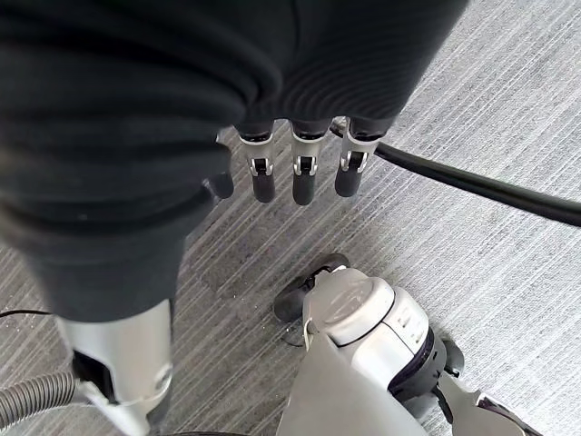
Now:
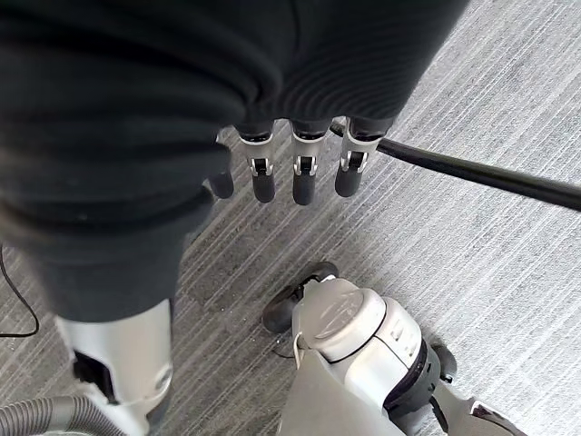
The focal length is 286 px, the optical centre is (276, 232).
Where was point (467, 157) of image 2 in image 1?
[485, 153]
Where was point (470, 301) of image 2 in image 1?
[481, 298]
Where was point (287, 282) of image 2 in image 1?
[298, 273]
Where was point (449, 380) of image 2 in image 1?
[456, 374]
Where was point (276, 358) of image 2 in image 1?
[285, 346]
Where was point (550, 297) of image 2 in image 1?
[562, 297]
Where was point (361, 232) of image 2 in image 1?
[374, 225]
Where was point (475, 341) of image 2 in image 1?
[484, 338]
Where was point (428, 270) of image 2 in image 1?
[441, 265]
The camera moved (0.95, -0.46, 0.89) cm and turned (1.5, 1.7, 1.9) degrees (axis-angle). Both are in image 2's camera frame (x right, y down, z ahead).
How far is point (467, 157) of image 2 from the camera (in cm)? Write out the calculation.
Match in image 1: (485, 153)
Lens distortion: small
With the camera's turn undone = (485, 153) rotated by (-1.5, -1.7, -1.9) degrees = (468, 156)
Shift in x = 468 - 467 = 1 px, too small to triangulate
Depth ≈ 56.1 cm
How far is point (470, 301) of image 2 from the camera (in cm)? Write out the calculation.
Match in image 1: (481, 298)
Lens distortion: small
With the camera's turn undone = (481, 298) rotated by (-1.5, -1.7, -1.9) degrees = (472, 298)
Shift in y = 298 - 301 = -3 px, too small to triangulate
Depth ≈ 59.0 cm
